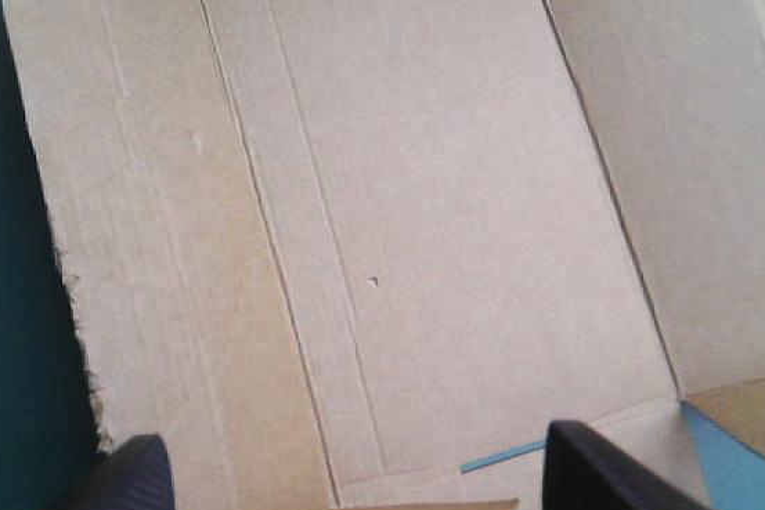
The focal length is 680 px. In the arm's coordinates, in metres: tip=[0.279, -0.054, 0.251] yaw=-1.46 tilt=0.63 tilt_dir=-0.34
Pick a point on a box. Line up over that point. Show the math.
Box: at (372, 238)
Spot straight below the gripper: (234, 458)
Gap right in the image ≈ 0.069 m
Gap up in the image ≈ 0.100 m
Image right, in the arm's axes = (cos(yaw), sin(yaw)) = (cos(-1.46), sin(-1.46)) = (0.111, -0.994)
Image up, in the arm's axes = (-sin(yaw), cos(yaw)) = (0.994, 0.111)
Move = gap right · image right + gap up · image up = 0.069 · (0.111, -0.994) + 0.100 · (0.994, 0.111) = (0.107, -0.057) m
Goal = tip + move = (0.279, -0.054) + (0.107, -0.057) = (0.386, -0.111) m
Length of the move = √(0.107² + (-0.057)²) = 0.121 m
Lined up before moving (within 0.02 m)? 0.121 ≥ 0.02, so no
